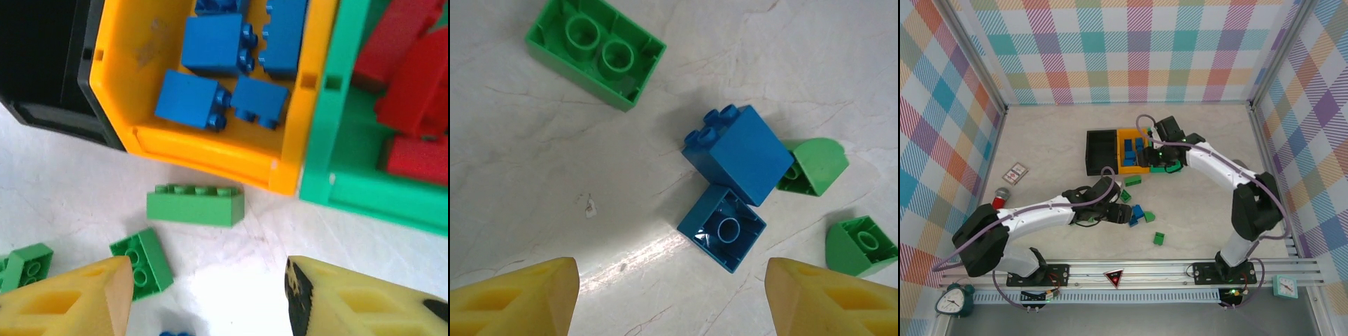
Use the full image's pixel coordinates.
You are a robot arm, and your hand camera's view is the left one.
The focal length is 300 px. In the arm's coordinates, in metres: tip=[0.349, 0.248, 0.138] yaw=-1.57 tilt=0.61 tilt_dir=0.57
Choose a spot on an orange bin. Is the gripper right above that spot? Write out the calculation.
Orange bin: pixel (127, 68)
Spot straight below the gripper: (271, 216)
Gap right in the image ≈ -0.074 m
Gap up in the image ≈ 0.095 m
Image right, in the arm's axes = (cos(yaw), sin(yaw)) = (cos(-1.57), sin(-1.57)) = (0.001, -1.000)
Image up, in the arm's axes = (-sin(yaw), cos(yaw)) = (1.000, 0.001)
Move = gap right × image right + gap up × image up = -0.074 × (0.001, -1.000) + 0.095 × (1.000, 0.001) = (0.095, 0.074) m
Target = tip + move = (0.349, 0.248) + (0.095, 0.074) = (0.444, 0.322) m
Distance to move = √(0.095² + 0.074²) = 0.120 m
Lined up (within 0.02 m)? 0.120 ≥ 0.02, so no
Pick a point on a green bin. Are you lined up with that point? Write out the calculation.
Green bin: pixel (327, 114)
Spot straight below the gripper: (271, 216)
Gap right in the image ≈ 0.038 m
Gap up in the image ≈ 0.054 m
Image right, in the arm's axes = (cos(yaw), sin(yaw)) = (cos(-1.57), sin(-1.57)) = (0.001, -1.000)
Image up, in the arm's axes = (-sin(yaw), cos(yaw)) = (1.000, 0.001)
Move = gap right × image right + gap up × image up = 0.038 × (0.001, -1.000) + 0.054 × (1.000, 0.001) = (0.054, -0.038) m
Target = tip + move = (0.349, 0.248) + (0.054, -0.038) = (0.403, 0.210) m
Distance to move = √(0.054² + (-0.038)²) = 0.066 m
Lined up (within 0.02 m)? 0.066 ≥ 0.02, so no
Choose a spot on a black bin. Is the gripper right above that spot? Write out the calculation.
Black bin: pixel (41, 114)
Spot straight below the gripper: (271, 216)
Gap right in the image ≈ -0.177 m
Gap up in the image ≈ 0.081 m
Image right, in the arm's axes = (cos(yaw), sin(yaw)) = (cos(-1.57), sin(-1.57)) = (0.001, -1.000)
Image up, in the arm's axes = (-sin(yaw), cos(yaw)) = (1.000, 0.001)
Move = gap right × image right + gap up × image up = -0.177 × (0.001, -1.000) + 0.081 × (1.000, 0.001) = (0.081, 0.177) m
Target = tip + move = (0.349, 0.248) + (0.081, 0.177) = (0.430, 0.425) m
Distance to move = √(0.081² + 0.177²) = 0.195 m
Lined up (within 0.02 m)? 0.195 ≥ 0.02, so no
